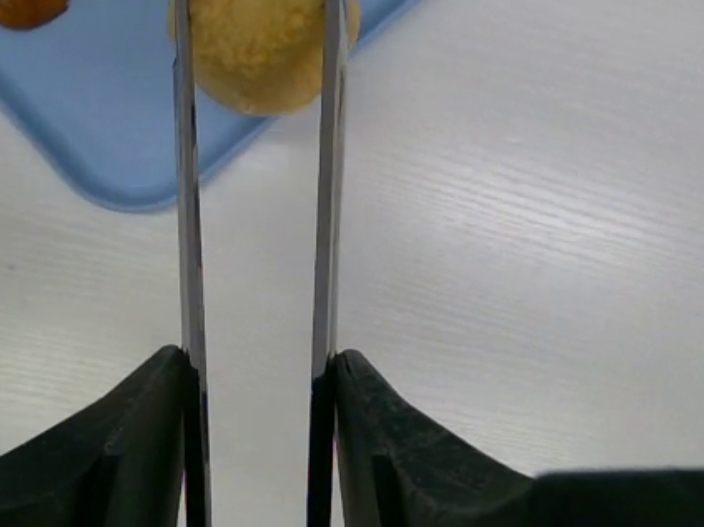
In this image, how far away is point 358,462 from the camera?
95 mm

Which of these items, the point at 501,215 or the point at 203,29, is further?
the point at 501,215

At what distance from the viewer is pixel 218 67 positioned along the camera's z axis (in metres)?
0.181

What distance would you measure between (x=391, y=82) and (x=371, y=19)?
0.084 feet

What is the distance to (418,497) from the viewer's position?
6.3 centimetres

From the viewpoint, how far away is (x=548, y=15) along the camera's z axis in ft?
0.900

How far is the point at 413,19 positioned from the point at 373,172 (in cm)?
6.2

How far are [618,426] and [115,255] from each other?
0.232 metres

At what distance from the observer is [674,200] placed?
0.292 m

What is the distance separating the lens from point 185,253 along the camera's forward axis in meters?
0.261

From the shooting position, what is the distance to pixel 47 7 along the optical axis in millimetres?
233

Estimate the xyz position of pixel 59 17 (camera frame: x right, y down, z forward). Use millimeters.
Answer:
(-112, -95, 243)

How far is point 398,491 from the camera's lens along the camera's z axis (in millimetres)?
69

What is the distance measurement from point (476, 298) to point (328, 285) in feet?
0.210

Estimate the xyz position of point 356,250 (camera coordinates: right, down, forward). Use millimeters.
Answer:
(2, -5, 273)

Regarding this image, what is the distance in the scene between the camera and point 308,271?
271 millimetres

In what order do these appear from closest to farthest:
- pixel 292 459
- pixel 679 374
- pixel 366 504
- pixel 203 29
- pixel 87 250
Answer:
1. pixel 366 504
2. pixel 203 29
3. pixel 87 250
4. pixel 292 459
5. pixel 679 374

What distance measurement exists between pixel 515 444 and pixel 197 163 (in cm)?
18.4

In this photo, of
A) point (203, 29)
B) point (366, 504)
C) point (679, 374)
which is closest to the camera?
point (366, 504)

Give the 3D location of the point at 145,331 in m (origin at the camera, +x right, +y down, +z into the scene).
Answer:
(-0.086, 0.028, 0.263)

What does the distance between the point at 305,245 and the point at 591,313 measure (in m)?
0.128

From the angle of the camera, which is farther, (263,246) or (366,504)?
(263,246)

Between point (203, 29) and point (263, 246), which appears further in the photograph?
point (263, 246)
